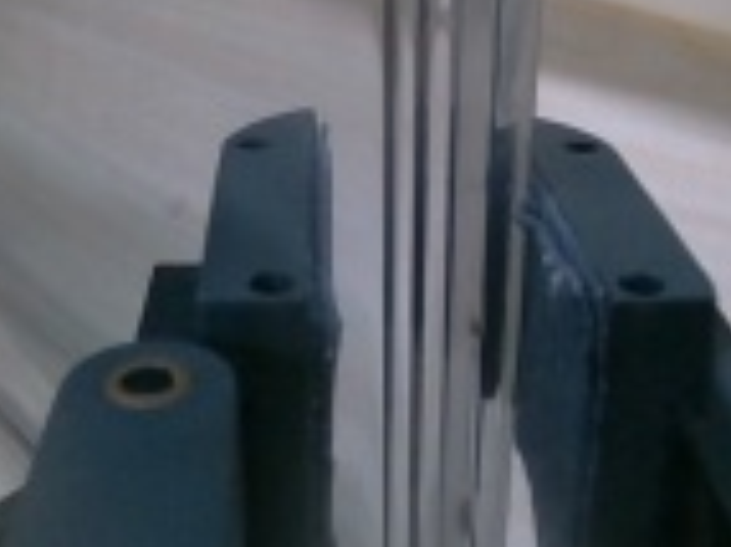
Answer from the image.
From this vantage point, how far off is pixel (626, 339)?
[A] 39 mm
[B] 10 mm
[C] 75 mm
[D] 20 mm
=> [C]
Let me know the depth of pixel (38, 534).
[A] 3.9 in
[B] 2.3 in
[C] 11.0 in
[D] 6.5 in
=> [B]
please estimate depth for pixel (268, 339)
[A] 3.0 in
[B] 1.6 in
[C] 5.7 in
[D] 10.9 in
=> [A]
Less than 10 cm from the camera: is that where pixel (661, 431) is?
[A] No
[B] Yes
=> [B]
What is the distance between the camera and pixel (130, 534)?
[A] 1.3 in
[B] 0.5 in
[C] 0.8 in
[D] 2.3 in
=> [D]
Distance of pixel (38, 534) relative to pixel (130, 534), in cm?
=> 0.5 cm.
